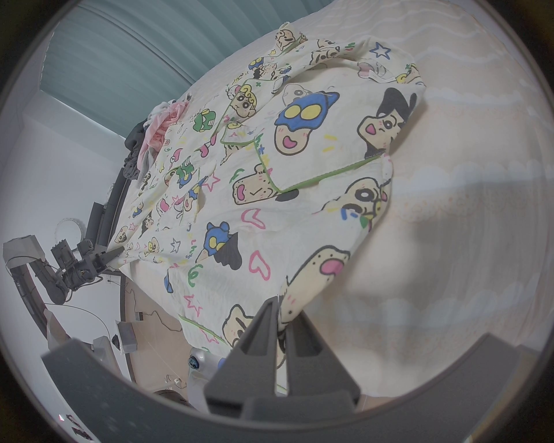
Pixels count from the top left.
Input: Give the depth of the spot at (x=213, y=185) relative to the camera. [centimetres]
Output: 15.1 cm
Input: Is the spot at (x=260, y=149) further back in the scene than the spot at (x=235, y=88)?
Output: No
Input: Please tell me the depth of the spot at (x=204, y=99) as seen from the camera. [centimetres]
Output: 38.2 cm
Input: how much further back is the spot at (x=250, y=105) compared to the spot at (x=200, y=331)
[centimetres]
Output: 6.4 cm
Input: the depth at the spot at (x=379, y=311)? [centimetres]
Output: 6.4 cm
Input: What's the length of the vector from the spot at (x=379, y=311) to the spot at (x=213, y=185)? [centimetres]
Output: 17.5 cm
